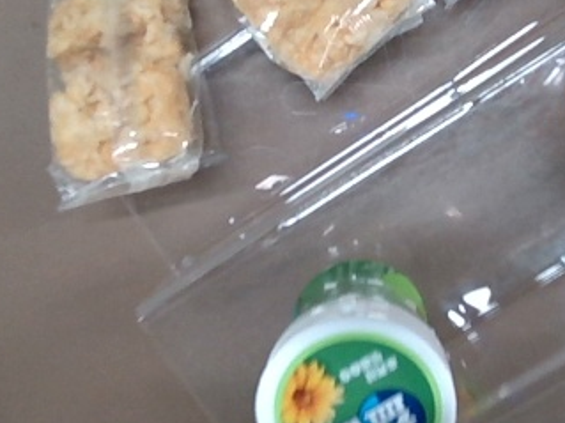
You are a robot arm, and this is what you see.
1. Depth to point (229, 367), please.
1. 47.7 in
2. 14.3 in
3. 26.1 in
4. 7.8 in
2. 14.3 in
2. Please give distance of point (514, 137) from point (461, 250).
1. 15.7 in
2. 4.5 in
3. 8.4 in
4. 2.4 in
4. 2.4 in
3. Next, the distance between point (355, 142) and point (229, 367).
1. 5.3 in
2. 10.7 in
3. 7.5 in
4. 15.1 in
1. 5.3 in
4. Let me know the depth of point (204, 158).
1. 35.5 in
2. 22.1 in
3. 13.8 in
3. 13.8 in
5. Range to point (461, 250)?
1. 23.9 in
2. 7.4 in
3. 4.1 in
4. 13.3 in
4. 13.3 in
